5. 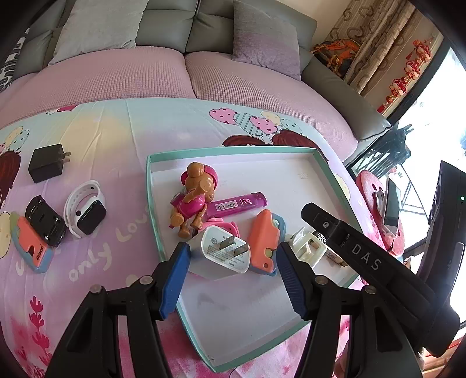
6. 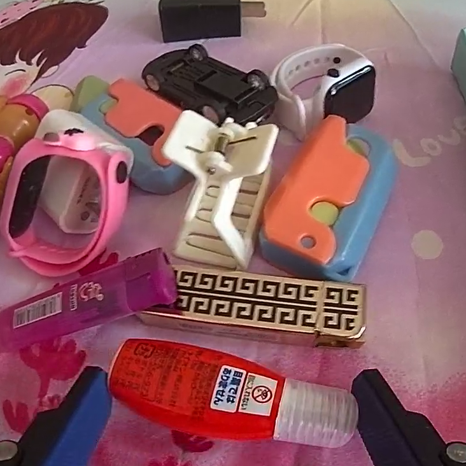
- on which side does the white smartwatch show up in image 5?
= left
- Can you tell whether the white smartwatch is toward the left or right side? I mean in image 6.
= right
